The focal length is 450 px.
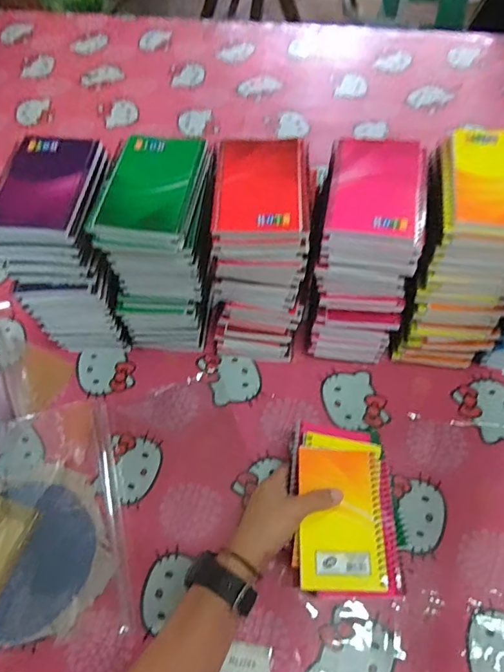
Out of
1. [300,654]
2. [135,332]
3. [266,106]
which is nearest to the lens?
[300,654]

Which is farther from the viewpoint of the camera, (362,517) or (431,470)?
(431,470)

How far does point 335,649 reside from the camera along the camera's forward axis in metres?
0.396

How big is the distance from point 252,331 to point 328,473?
7.81 inches

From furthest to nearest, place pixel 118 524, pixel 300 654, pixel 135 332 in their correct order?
pixel 135 332 > pixel 118 524 > pixel 300 654

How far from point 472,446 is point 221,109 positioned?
2.407 feet

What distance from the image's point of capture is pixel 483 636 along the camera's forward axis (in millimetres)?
396

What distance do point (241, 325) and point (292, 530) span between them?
24.7cm

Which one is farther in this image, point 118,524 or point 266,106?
point 266,106

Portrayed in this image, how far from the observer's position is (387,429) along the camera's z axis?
1.708 feet

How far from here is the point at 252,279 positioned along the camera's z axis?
47.6 cm

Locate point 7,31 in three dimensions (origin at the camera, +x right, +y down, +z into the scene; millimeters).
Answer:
(-543, -668, 1094)

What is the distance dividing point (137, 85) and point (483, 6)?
4.678 ft

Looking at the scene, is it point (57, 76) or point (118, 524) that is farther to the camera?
point (57, 76)

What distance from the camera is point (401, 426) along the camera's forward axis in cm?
52.1

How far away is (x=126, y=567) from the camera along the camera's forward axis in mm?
443

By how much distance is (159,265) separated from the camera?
0.464m

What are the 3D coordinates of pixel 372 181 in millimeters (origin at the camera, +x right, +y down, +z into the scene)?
(114, -143, 444)

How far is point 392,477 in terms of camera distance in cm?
48.3

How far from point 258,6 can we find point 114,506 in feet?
7.663

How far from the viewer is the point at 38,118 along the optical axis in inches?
35.41

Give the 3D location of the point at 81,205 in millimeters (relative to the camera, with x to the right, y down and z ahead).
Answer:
(-162, -121, 446)

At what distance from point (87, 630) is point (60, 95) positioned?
93.8 cm
